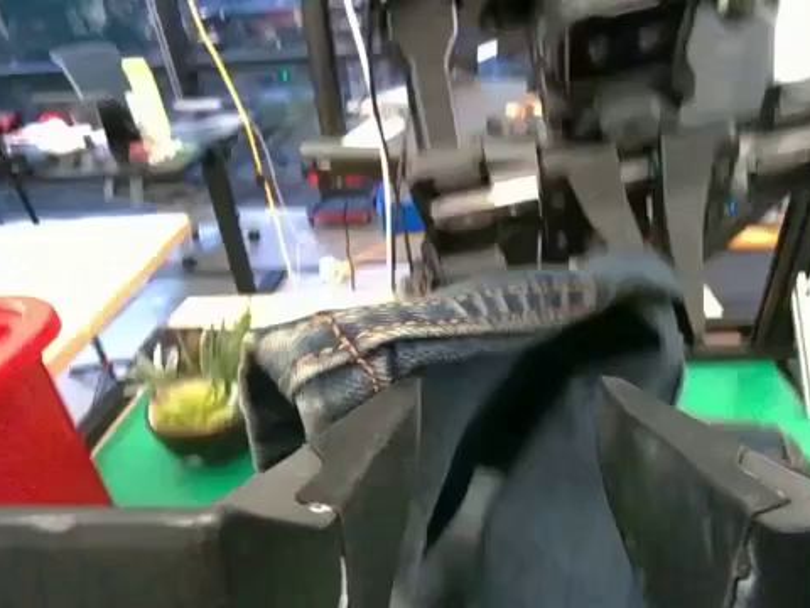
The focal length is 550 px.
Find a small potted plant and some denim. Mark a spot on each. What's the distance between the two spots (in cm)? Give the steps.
Small potted plant: pixel (189, 372), depth: about 50.8 cm
Denim: pixel (508, 340), depth: about 11.7 cm
Offset across the image: about 26.7 cm
Depth offset = 50.8 - 11.7 = 39.1 cm
Distance = sqrt(offset across the image^2 + depth offset^2) = sqrt(26.7^2 + 39.1^2) = 47.3 cm
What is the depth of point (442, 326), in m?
0.114
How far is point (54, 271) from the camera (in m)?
0.844
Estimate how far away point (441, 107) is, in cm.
20.1
